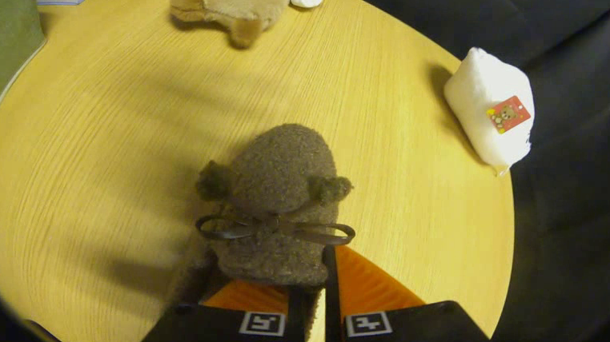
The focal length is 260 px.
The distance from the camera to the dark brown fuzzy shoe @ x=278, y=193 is 13.4cm.
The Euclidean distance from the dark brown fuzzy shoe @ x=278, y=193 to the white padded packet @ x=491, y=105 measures 29.3cm.
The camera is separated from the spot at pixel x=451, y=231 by 25.5cm.
